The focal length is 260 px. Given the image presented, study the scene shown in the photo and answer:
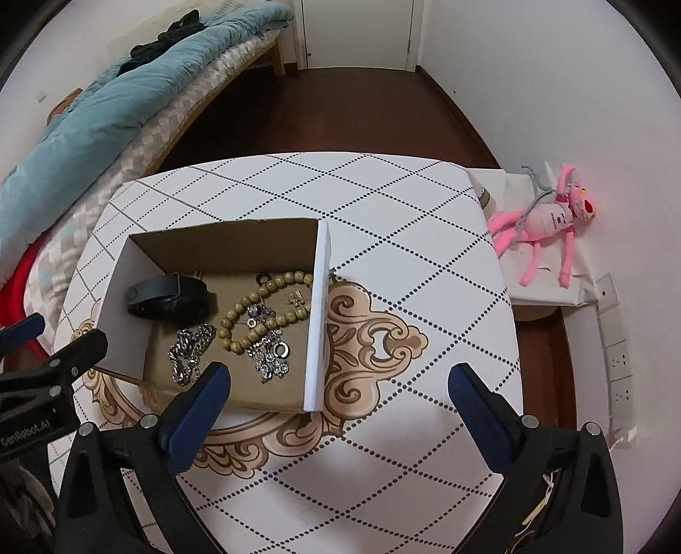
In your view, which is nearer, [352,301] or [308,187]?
[352,301]

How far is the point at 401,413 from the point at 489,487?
111mm

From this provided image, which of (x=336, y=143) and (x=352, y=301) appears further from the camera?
(x=336, y=143)

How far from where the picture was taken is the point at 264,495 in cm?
15.0

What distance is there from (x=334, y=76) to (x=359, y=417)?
2.052 meters

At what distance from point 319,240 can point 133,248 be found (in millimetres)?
171

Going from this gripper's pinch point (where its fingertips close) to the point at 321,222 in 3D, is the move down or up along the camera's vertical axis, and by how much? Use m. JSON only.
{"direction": "up", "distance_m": 0.080}

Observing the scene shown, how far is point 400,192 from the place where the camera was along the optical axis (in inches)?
10.71

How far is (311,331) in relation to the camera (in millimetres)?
134

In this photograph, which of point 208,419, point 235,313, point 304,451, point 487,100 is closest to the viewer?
point 208,419

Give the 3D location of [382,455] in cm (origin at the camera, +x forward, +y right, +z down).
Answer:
(16.5, 3.2, 12.3)

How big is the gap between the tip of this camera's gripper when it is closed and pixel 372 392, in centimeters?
7.4

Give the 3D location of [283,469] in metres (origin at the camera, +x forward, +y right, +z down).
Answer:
(0.160, -0.042, 0.135)

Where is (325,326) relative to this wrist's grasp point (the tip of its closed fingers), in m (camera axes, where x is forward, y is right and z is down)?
(0.082, -0.012, -0.007)

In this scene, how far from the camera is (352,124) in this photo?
3.561ft

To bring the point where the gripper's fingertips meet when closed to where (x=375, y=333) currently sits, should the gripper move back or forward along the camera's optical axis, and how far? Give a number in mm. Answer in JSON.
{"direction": "forward", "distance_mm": 77}

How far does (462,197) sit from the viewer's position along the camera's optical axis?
0.886ft

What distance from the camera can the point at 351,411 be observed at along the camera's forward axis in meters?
0.181

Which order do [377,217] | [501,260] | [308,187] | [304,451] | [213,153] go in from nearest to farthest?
1. [304,451]
2. [377,217]
3. [308,187]
4. [501,260]
5. [213,153]

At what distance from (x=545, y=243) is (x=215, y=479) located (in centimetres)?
81.5

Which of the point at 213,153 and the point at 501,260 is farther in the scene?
the point at 213,153

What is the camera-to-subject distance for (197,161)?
0.999 m

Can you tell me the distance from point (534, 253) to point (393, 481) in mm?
644

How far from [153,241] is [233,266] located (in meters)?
0.078

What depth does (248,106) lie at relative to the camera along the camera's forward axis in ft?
4.036

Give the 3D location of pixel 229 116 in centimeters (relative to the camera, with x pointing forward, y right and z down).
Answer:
(118.0, -63.4, -99.9)

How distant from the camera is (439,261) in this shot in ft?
0.767
